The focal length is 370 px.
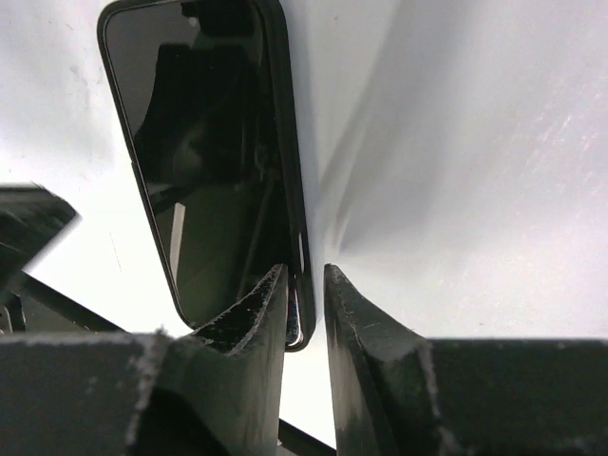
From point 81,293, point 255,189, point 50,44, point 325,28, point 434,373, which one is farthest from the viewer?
point 81,293

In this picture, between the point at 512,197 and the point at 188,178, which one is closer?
the point at 512,197

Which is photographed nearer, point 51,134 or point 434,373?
point 434,373

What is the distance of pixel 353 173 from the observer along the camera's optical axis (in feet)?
0.461

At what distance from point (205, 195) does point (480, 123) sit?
0.107m

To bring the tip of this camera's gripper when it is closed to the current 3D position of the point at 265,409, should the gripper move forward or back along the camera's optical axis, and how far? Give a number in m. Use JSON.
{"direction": "back", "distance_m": 0.073}

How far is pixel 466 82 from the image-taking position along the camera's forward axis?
0.376 ft

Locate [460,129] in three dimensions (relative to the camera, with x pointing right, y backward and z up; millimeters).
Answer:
(52, -121, 31)

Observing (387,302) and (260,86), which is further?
(387,302)

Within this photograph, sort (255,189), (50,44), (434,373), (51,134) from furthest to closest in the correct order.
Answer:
(51,134), (50,44), (255,189), (434,373)

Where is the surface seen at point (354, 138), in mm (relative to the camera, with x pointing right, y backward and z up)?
(19, -135, 32)

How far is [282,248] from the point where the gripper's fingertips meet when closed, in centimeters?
1.1

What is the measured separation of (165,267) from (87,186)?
63 millimetres

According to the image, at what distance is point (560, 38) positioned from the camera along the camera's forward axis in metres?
0.102

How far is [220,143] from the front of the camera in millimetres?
142

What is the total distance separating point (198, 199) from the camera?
157mm

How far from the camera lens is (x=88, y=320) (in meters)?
0.246

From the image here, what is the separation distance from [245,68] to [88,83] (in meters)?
0.090

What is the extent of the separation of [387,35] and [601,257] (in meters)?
0.103

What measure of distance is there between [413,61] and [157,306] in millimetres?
185

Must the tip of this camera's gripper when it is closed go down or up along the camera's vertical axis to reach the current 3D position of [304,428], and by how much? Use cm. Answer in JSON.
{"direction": "down", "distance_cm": 10.5}

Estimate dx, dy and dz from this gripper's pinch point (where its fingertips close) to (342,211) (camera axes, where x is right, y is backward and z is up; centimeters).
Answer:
(1.7, 0.1, 2.2)

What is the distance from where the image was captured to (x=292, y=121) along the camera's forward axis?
134 mm

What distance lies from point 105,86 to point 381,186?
130 millimetres

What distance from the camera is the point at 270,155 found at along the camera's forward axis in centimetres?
13.7

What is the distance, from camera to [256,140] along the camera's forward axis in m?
0.136

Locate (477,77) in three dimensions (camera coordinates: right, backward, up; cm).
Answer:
(5.4, -11.3, 4.6)
